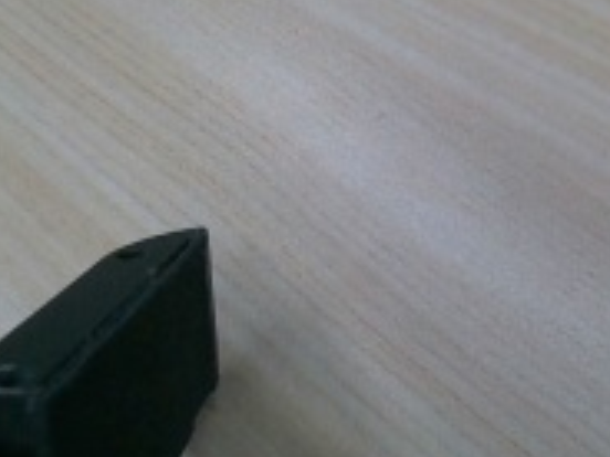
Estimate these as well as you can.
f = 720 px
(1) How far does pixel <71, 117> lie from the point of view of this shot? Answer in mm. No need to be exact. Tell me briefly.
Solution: 132 mm.
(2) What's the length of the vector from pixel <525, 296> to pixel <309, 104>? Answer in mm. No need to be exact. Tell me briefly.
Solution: 50 mm or so.
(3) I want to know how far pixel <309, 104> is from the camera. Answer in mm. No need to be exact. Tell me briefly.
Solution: Pixel <309, 104> sits about 125 mm away.
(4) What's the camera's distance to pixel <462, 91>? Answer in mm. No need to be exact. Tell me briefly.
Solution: About 122 mm from the camera.
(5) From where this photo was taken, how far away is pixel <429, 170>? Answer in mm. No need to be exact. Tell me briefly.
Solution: The camera is 116 mm from pixel <429, 170>.
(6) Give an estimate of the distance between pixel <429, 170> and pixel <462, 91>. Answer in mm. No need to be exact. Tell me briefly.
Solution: 17 mm
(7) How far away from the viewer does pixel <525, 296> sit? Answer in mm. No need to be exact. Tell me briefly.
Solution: About 103 mm from the camera.
